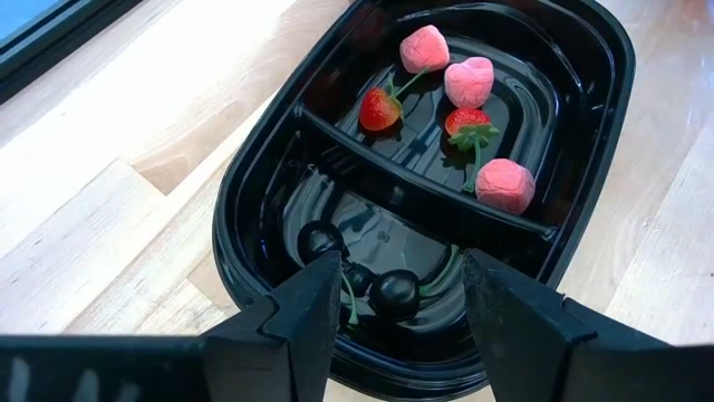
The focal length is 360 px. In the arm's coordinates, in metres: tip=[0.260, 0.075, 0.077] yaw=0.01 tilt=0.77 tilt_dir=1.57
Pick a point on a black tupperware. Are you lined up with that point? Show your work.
Black tupperware: at (591, 134)
Going straight down, the gripper lands at: (379, 305)
Gap right in the picture ≈ 0.110 m
Gap up in the picture ≈ 0.082 m
Picture right, in the arm's axes = (cos(yaw), sin(yaw)) = (cos(0.01), sin(0.01)) = (1.000, 0.010)
Picture up, in the arm's axes = (-sin(yaw), cos(yaw)) = (-0.010, 1.000)
Move = gap right · picture right + gap up · picture up = 0.110 · (1.000, 0.010) + 0.082 · (-0.010, 1.000) = (0.109, 0.083) m
Goal = tip + move = (0.260, 0.075) + (0.109, 0.083) = (0.369, 0.158) m
Length of the move = √(0.109² + 0.083²) = 0.137 m
Lined up (within 0.02 m)? 0.137 ≥ 0.02, so no
